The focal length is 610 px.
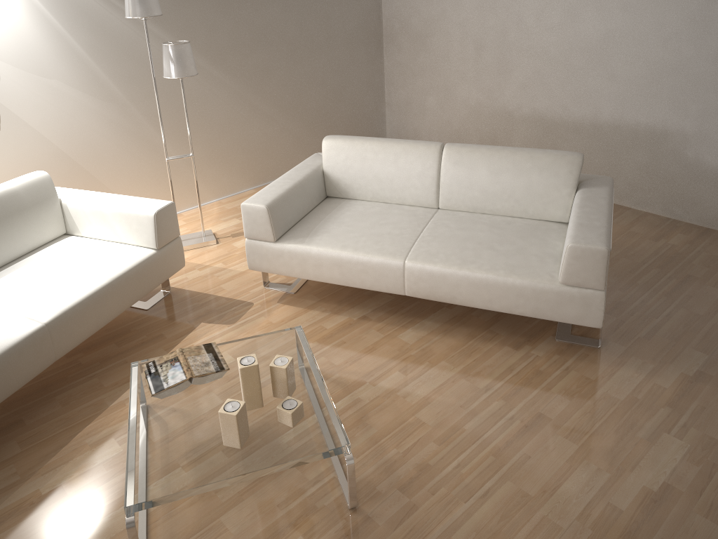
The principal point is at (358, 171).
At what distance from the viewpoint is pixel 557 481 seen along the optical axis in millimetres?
2125

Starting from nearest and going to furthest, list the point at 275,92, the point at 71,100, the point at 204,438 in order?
the point at 204,438, the point at 71,100, the point at 275,92

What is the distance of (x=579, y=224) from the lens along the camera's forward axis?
8.90 ft

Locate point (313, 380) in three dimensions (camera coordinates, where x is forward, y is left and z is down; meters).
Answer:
(2.31, 0.17, 0.78)

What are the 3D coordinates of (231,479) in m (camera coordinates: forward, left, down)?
(1.89, 0.39, 0.95)

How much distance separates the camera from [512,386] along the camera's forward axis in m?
2.59

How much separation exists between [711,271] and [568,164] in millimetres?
1105

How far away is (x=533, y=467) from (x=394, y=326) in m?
1.01

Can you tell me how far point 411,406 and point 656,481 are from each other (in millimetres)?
909

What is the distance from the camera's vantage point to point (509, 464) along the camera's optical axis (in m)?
2.20

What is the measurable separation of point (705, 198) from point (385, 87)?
9.35ft

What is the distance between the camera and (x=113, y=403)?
8.55ft

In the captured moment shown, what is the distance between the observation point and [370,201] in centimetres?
355

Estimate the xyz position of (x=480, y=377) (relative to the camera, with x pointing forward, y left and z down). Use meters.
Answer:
(2.65, -0.53, 0.89)

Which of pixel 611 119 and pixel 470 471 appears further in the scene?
pixel 611 119

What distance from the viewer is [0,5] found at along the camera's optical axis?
349 centimetres

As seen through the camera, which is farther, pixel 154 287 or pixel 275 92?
pixel 275 92

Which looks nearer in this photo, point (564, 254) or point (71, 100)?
point (564, 254)

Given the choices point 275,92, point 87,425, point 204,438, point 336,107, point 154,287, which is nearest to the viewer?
point 204,438

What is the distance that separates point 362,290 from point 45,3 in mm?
2513

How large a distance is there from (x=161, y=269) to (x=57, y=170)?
4.18 ft

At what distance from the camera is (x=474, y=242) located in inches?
118

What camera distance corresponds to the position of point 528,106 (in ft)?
15.3
